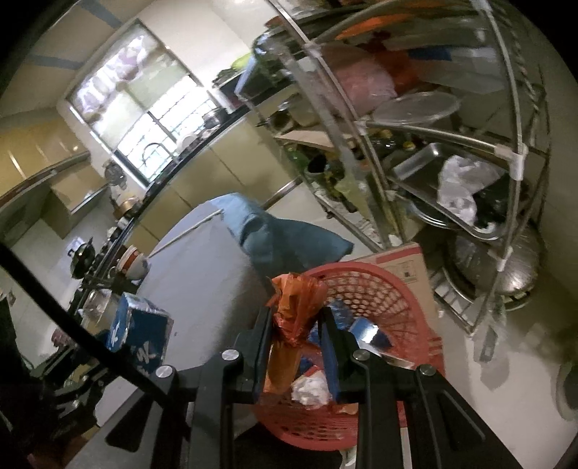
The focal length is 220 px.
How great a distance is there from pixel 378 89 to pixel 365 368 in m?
0.56

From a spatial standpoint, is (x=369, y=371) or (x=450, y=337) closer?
(x=369, y=371)

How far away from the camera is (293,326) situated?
10.6 centimetres

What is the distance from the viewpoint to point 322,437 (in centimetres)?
17.9

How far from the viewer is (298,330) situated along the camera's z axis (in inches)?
4.15

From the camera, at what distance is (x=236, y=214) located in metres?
0.48

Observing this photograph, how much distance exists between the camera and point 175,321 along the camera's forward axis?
1.180 ft

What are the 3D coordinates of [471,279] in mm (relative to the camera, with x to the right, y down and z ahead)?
(435, 62, 407)

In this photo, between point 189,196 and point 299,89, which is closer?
point 299,89

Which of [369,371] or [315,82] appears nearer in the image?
[369,371]

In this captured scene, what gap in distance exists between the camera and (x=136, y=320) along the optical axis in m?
0.14

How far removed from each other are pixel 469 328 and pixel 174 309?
78.2 cm

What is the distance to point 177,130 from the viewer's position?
71.25 inches

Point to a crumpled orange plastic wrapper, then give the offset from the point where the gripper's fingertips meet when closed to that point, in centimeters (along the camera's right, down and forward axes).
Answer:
(294, 307), offset (0.0, -1.1, -2.2)

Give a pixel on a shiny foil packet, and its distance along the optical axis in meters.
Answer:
(369, 332), 0.292 meters

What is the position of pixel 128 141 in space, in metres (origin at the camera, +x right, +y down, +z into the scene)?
(-1.728, -1.190, 1.633)

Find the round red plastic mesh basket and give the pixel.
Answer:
[390,289]

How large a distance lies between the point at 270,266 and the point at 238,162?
1.41m

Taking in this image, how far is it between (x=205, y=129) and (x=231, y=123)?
1.379ft

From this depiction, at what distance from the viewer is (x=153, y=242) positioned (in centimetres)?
161.2
